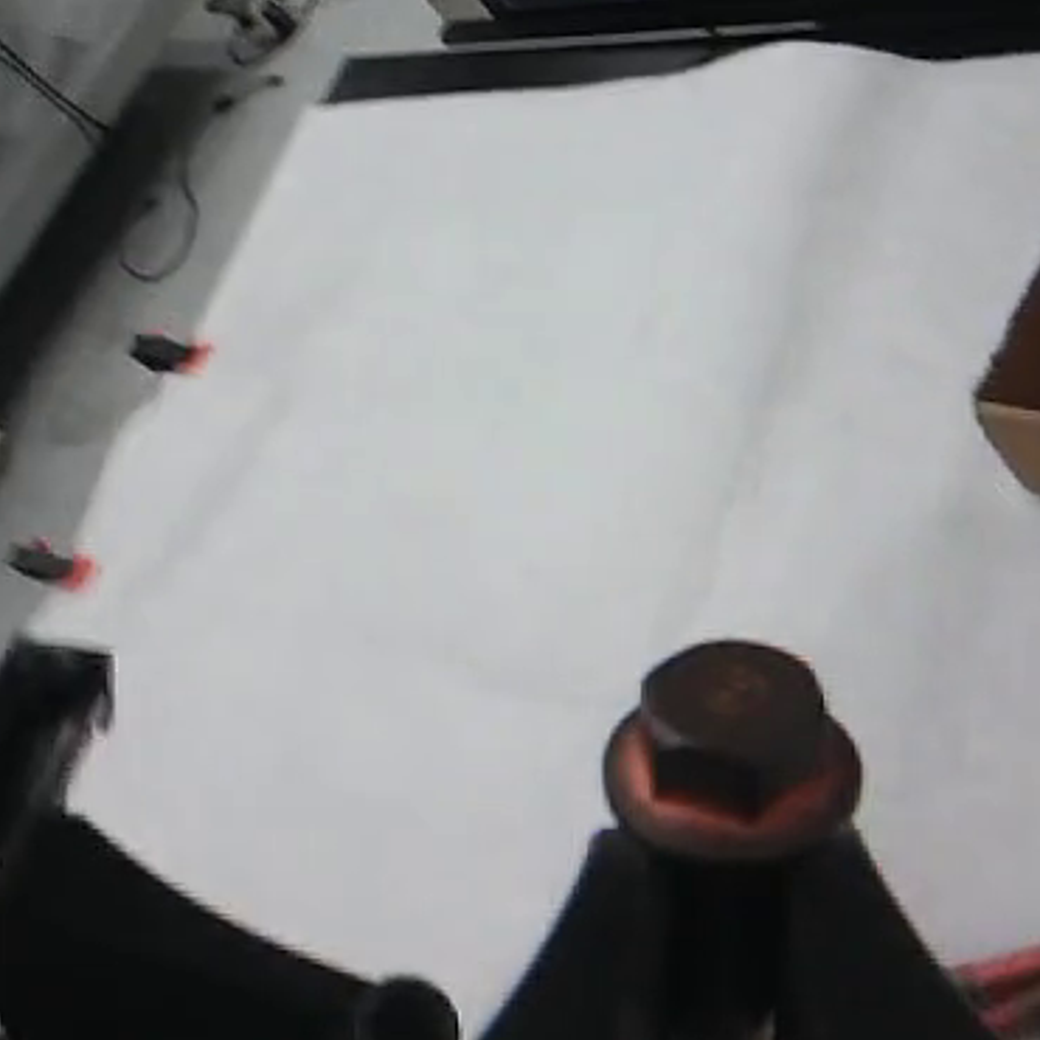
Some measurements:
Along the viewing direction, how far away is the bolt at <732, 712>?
96 mm
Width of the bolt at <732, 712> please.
13 mm
